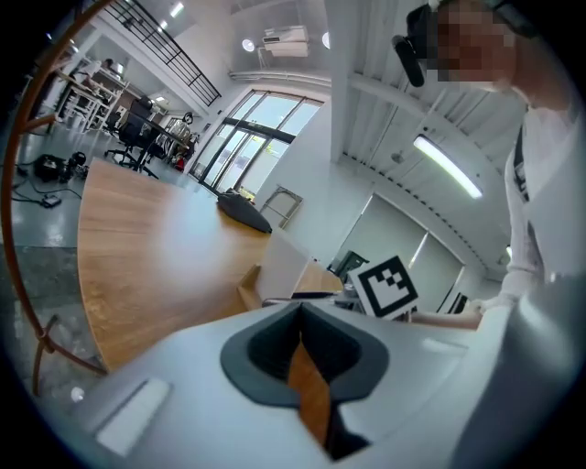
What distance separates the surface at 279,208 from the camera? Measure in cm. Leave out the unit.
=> 301.9
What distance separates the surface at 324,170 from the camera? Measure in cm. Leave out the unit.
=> 298.2
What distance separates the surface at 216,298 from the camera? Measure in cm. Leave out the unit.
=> 18.6
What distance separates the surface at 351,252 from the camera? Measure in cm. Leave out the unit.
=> 240.8
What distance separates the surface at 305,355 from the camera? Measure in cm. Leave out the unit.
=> 17.4
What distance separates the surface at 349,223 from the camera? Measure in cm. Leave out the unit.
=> 290.1
